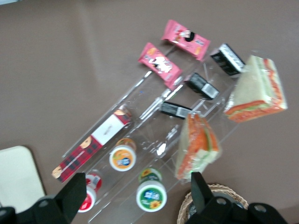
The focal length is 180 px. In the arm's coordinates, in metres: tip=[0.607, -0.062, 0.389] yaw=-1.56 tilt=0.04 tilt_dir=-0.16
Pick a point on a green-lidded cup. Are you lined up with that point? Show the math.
Green-lidded cup: pixel (152, 193)
Where the gripper would land: (148, 118)
Error right in the picture ≈ 0.009 m
Error up in the picture ≈ -0.112 m
Picture right, in the arm's axes = (cos(yaw), sin(yaw)) = (cos(-1.56), sin(-1.56)) = (0.011, -1.000)
Picture up, in the arm's axes = (-sin(yaw), cos(yaw)) = (1.000, 0.011)
Move = error right * picture right + error up * picture up = 0.009 * (0.011, -1.000) + (-0.112) * (1.000, 0.011) = (-0.112, -0.010) m
New position = tip + move = (0.607, -0.062) + (-0.112, -0.010) = (0.495, -0.072) m
Distance to move = sqrt((-0.112)^2 + (-0.010)^2) = 0.112 m
Lined up (within 0.02 m)? 0.112 >= 0.02, so no
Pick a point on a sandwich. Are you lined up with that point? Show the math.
Sandwich: pixel (259, 91)
Where the gripper would land: (148, 118)
Error right in the picture ≈ 0.200 m
Error up in the picture ≈ 0.073 m
Picture right, in the arm's axes = (cos(yaw), sin(yaw)) = (cos(-1.56), sin(-1.56)) = (0.011, -1.000)
Picture up, in the arm's axes = (-sin(yaw), cos(yaw)) = (1.000, 0.011)
Move = error right * picture right + error up * picture up = 0.200 * (0.011, -1.000) + 0.073 * (1.000, 0.011) = (0.075, -0.199) m
New position = tip + move = (0.607, -0.062) + (0.075, -0.199) = (0.682, -0.261) m
Distance to move = sqrt(0.075^2 + (-0.199)^2) = 0.213 m
Lined up (within 0.02 m)? 0.213 >= 0.02, so no
